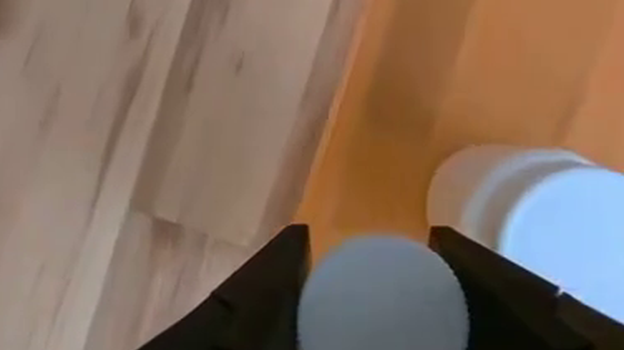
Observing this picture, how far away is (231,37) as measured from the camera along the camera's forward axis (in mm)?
174

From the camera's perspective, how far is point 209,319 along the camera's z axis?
6.9 cm

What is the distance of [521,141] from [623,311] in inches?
3.13

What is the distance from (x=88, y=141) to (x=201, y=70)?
0.145 feet

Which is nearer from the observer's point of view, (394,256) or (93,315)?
(394,256)

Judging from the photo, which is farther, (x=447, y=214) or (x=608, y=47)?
(x=608, y=47)

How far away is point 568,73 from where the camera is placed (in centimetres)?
17.0

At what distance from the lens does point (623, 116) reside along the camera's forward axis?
17.0 cm

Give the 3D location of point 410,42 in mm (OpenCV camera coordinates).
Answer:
(32, -43, 171)

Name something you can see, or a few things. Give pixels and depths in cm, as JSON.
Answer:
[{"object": "pill bottle", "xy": [382, 320], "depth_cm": 7.9}]

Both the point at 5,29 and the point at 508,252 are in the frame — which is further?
the point at 5,29

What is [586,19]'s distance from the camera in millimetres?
168

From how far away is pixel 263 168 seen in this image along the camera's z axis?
0.581ft

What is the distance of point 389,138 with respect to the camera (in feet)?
0.571

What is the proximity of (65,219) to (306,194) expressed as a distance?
80 mm

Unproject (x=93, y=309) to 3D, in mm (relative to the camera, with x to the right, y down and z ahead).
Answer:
(-73, 45, 182)

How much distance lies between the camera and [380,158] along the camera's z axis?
0.175 meters

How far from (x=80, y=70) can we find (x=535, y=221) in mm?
147
